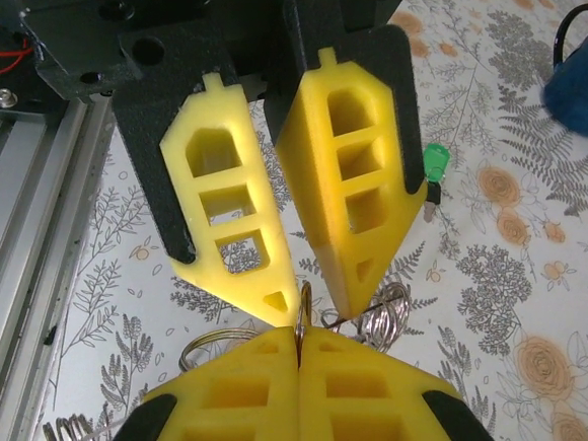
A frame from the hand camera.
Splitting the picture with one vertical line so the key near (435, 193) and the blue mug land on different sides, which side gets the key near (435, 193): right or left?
left
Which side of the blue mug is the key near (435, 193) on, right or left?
left
